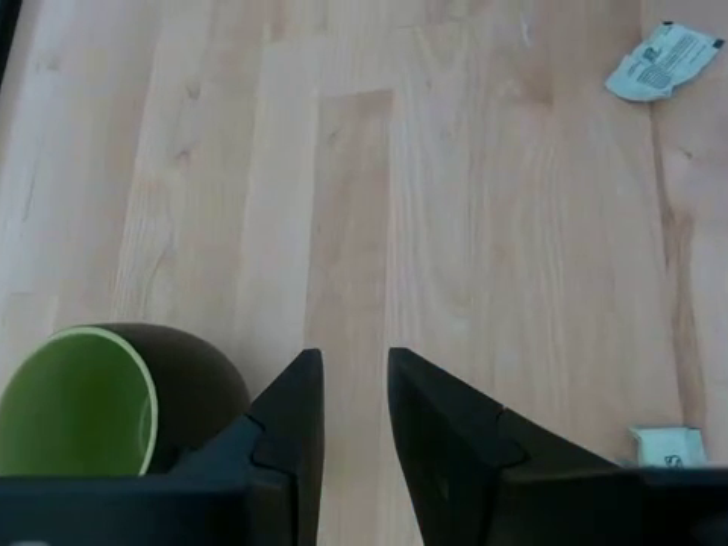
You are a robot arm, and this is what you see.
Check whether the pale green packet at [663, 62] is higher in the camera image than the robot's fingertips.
yes

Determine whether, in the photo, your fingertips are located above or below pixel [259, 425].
above

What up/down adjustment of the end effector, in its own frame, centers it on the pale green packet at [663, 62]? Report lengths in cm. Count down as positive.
-7.5

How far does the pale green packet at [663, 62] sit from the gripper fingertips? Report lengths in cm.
27.4

